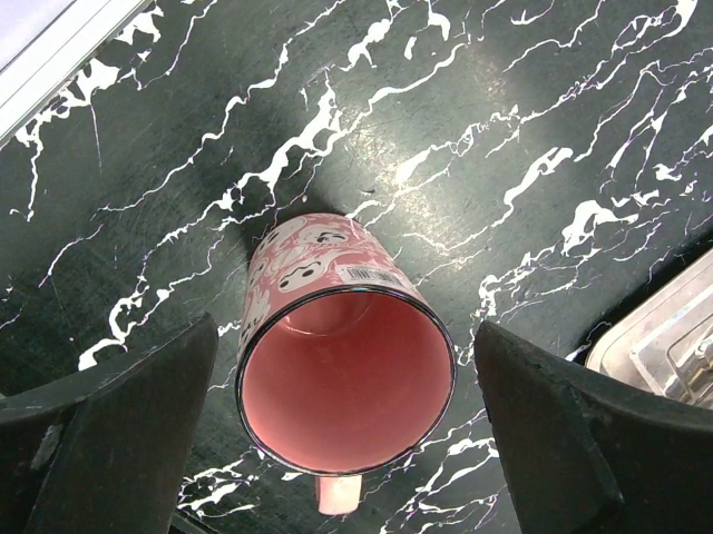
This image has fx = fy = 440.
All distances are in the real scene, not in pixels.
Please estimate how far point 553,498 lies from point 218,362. Approximately 9.1 in
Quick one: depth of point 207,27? Approximately 8.6 in
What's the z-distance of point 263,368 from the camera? Approximately 8.0 in
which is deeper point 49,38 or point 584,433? Point 49,38
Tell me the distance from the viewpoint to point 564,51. Approximately 9.9 in
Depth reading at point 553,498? Approximately 3.6 in
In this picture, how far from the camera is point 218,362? Approximately 11.2 in
